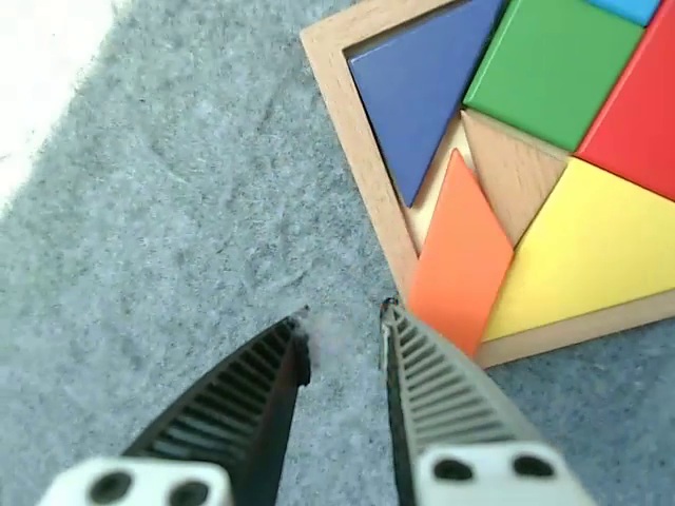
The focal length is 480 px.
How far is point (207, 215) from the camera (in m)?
0.165
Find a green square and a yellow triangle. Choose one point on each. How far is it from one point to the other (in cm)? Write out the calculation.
Green square: pixel (554, 63), depth ~ 13.1 cm
Yellow triangle: pixel (601, 241), depth ~ 14.3 cm
Difference in the image plane ~ 5.2 cm
Depth difference = 14.3 - 13.1 = 1.2 cm
Total distance = sqrt(difference in the image plane**2 + depth difference**2) = sqrt(5.2**2 + 1.2**2) = 5.3 cm
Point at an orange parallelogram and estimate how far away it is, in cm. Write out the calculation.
Pixel: (464, 253)
Opposite edges: (424, 241), (509, 267)
Span in the image = sqrt((509 - 424)**2 + (267 - 241)**2) = 89 px
Real span ~ 2.7 cm
Depth = focal length * real span / span in the image = 480 * 2.7 / 89 = 14.6 cm
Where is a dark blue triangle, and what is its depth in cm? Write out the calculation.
Pixel: (423, 84)
Opposite edges: (351, 55), (459, 104)
Span in the image = sqrt((459 - 351)**2 + (104 - 55)**2) = 119 px
Real span ~ 3.4 cm
Depth = focal length * real span / span in the image = 480 * 3.4 / 119 = 13.7 cm
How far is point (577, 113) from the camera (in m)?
0.134
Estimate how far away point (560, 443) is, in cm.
17.4
